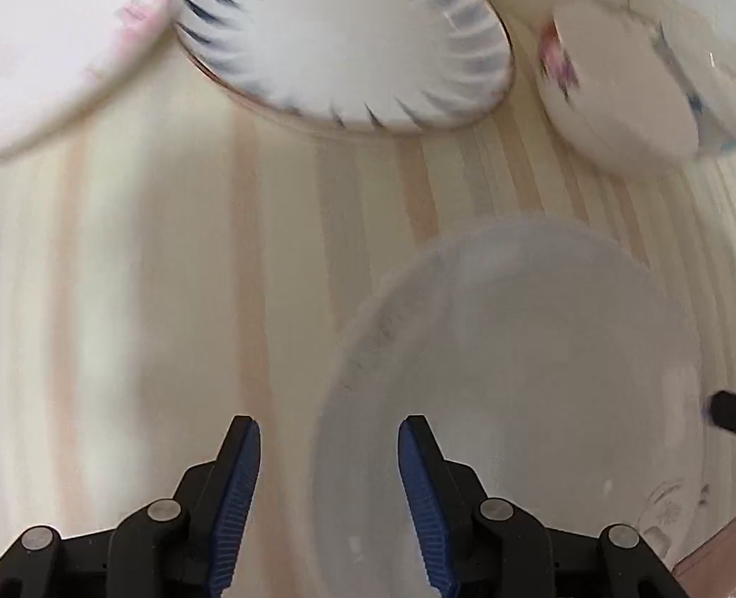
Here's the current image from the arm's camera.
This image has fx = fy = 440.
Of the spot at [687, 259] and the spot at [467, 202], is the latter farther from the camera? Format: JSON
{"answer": false}
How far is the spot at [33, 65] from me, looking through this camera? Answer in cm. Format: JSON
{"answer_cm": 13.5}
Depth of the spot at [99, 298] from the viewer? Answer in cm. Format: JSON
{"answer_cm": 13.3}
